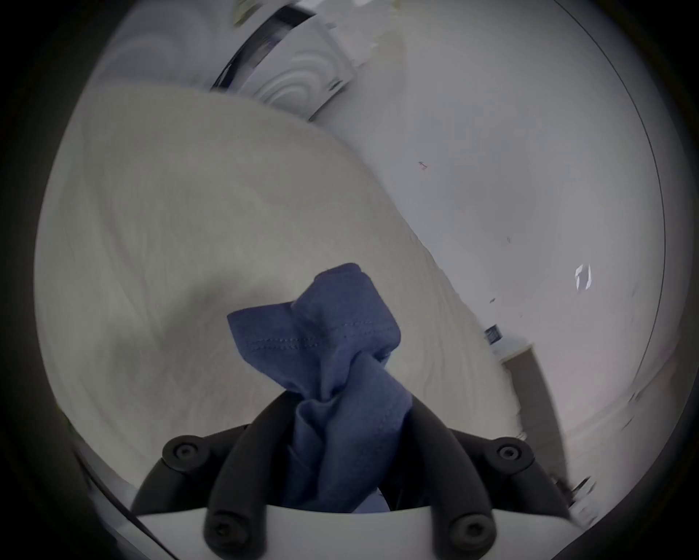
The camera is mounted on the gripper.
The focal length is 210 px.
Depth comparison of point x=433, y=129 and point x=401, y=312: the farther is point x=433, y=129.
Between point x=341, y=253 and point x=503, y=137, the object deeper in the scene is point x=503, y=137.
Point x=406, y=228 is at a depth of 98.8 cm.
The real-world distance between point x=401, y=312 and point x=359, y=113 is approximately 110.8 cm.
